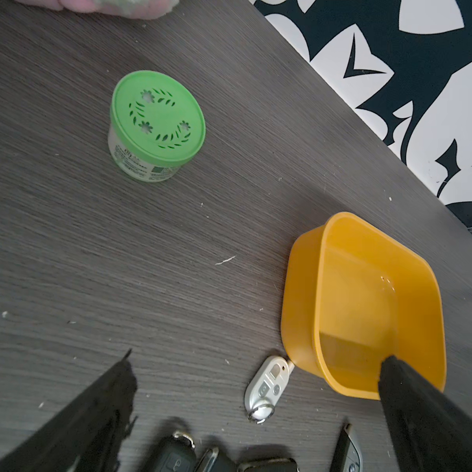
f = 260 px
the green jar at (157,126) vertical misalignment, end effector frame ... up 0.063 m
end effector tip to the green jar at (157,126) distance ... 0.173 m
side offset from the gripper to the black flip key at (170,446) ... left 0.060 m
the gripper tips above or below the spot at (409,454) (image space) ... above
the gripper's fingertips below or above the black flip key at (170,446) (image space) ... above
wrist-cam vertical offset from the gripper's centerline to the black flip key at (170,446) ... down 0.128 m
